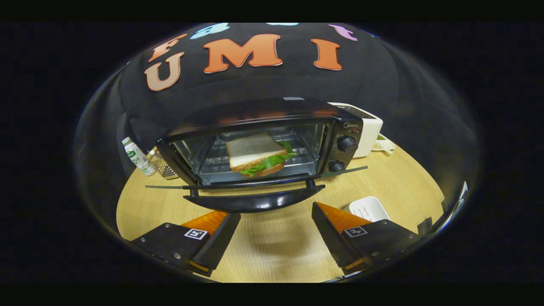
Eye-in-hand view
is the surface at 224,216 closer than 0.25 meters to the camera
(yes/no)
Yes.
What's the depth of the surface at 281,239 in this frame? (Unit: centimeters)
20.5
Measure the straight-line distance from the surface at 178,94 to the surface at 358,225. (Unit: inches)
34.1
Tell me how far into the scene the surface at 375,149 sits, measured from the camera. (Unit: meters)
0.381
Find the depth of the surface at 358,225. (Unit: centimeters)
8.4
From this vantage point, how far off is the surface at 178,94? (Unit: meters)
0.532
